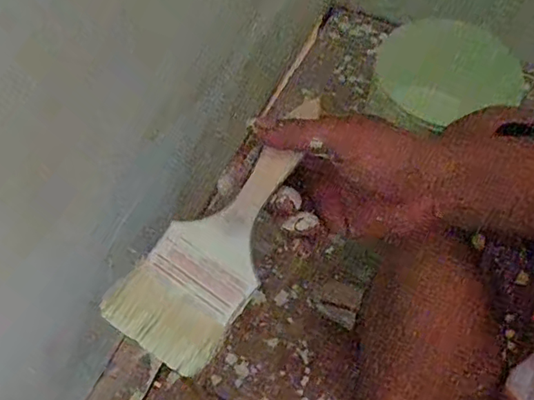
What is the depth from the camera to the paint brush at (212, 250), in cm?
33.2
